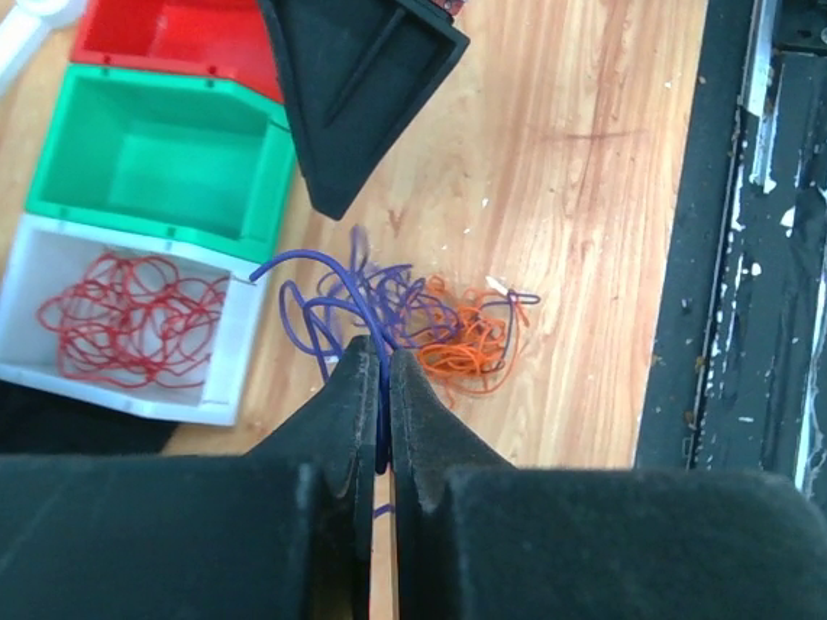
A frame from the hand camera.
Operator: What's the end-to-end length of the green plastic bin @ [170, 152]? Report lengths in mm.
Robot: It's 184 mm long.
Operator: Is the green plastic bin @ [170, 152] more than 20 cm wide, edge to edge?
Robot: no
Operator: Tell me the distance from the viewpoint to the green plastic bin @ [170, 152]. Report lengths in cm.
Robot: Around 53.5 cm.
